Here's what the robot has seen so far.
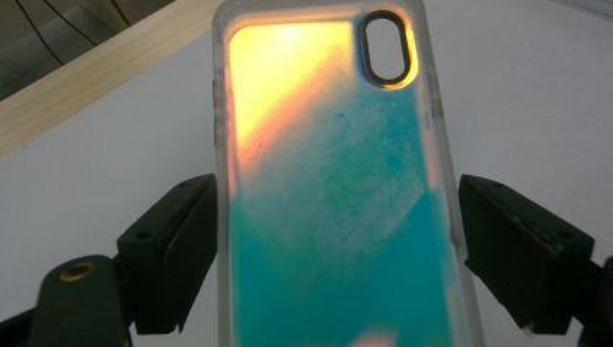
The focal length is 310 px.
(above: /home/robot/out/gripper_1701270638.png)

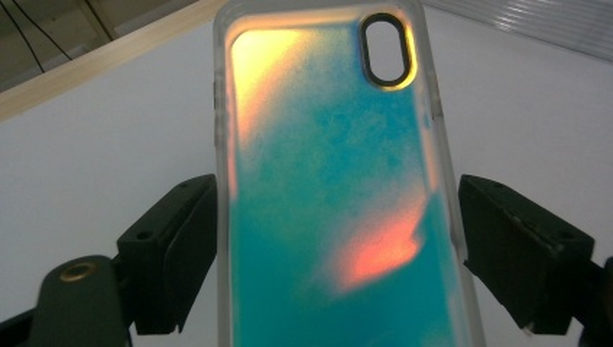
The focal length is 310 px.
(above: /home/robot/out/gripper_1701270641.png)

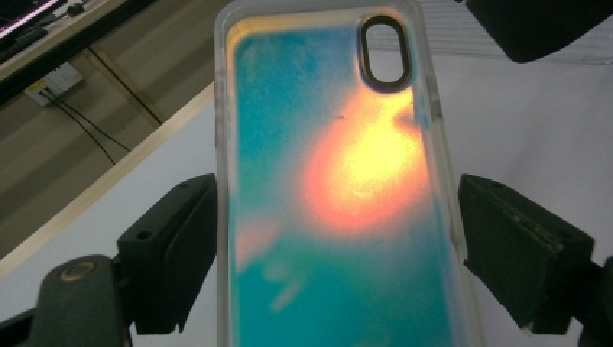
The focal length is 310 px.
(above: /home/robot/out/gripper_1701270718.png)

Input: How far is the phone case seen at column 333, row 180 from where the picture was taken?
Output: 8.8 cm.
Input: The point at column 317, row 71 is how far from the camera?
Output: 9.6 cm.
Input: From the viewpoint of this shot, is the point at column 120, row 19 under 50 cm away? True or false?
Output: False.
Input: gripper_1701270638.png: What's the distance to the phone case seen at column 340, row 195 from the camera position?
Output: 8.4 cm.
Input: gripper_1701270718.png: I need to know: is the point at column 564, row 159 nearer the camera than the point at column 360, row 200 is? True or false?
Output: False.
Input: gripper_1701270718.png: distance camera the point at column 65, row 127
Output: 118.3 cm.
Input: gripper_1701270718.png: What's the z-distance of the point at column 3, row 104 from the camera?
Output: 104.7 cm.
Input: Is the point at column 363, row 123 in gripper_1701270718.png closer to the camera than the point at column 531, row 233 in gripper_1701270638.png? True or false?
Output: False.
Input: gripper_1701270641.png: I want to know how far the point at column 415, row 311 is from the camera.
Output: 8.0 cm.
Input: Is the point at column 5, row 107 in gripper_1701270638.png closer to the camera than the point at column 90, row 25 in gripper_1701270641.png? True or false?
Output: True.
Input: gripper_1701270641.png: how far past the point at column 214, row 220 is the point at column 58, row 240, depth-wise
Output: 11.1 cm.
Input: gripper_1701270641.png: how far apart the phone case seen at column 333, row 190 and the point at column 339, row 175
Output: 0.4 cm.
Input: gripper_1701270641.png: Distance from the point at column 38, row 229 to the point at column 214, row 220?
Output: 19.4 cm.
